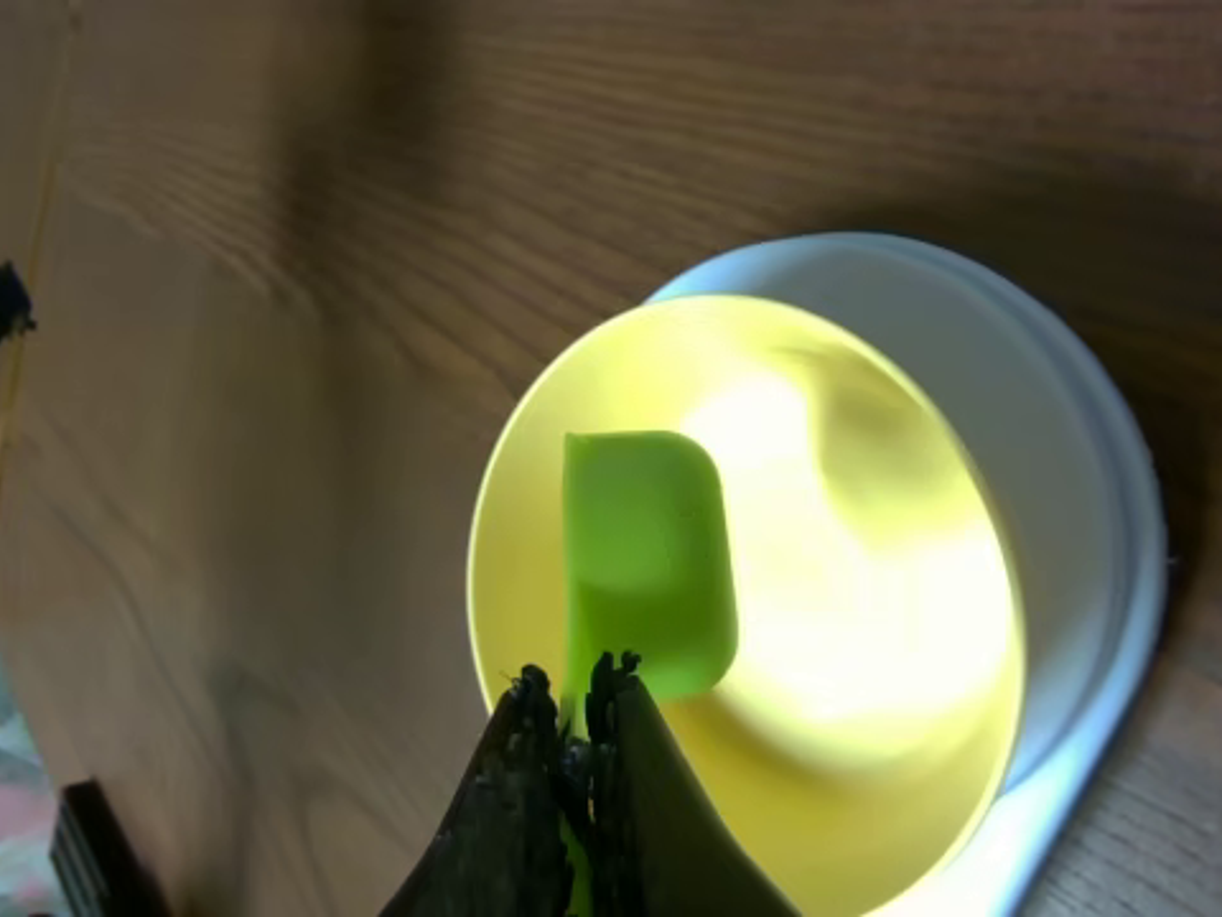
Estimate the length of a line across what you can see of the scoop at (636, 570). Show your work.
Physical size ≈ 2.3 cm
Edge pixels: (566, 570), (731, 570)
Size in the image = 731 - 566 = 165 px
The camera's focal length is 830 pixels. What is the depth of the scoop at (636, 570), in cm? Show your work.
Distance = focal length · physical size / size in the image = 830 · 2.3 / 165 = 11.6 cm
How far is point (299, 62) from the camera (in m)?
0.439
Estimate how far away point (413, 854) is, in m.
0.341
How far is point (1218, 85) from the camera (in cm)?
17.2
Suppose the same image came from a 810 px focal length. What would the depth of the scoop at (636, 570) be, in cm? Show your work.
Distance = focal length · physical size / size in the image = 810 · 2.3 / 165 = 11.3 cm
